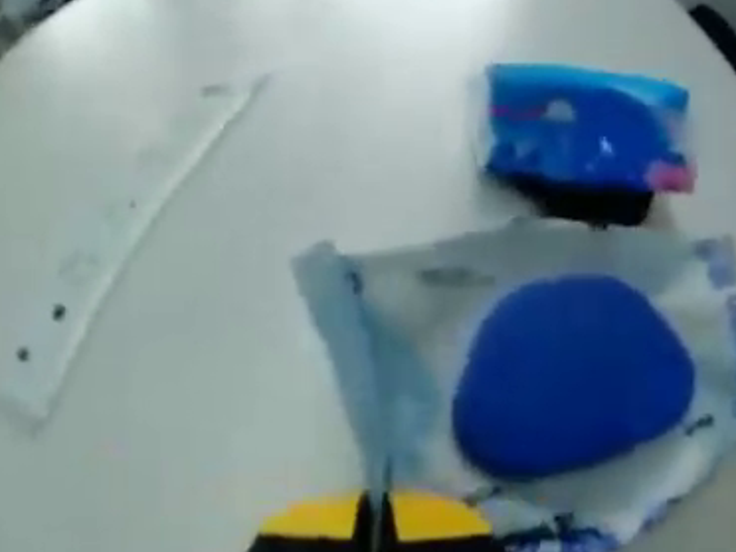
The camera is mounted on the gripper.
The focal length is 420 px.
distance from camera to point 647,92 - 0.191 meters
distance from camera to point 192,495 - 0.145 meters
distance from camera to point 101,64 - 0.344 meters
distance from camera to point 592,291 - 0.144 meters
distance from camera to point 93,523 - 0.133 meters
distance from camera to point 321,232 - 0.216 meters
